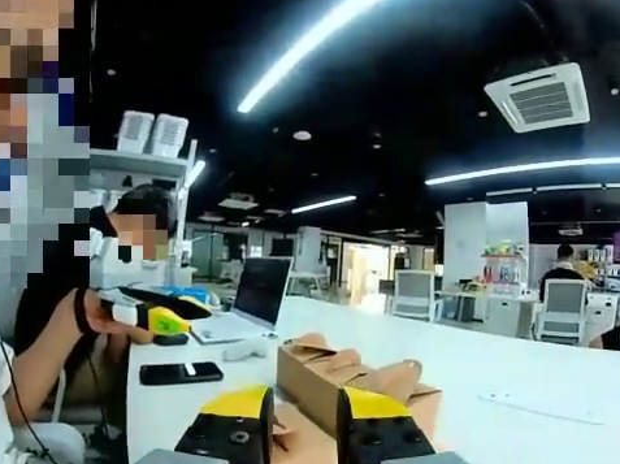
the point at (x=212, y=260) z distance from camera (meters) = 5.7
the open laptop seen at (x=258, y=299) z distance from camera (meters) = 1.0
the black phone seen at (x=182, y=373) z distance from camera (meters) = 0.4
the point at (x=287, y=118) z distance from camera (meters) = 3.2
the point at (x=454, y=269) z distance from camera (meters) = 4.9
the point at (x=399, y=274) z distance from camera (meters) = 2.9
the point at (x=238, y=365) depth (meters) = 0.6
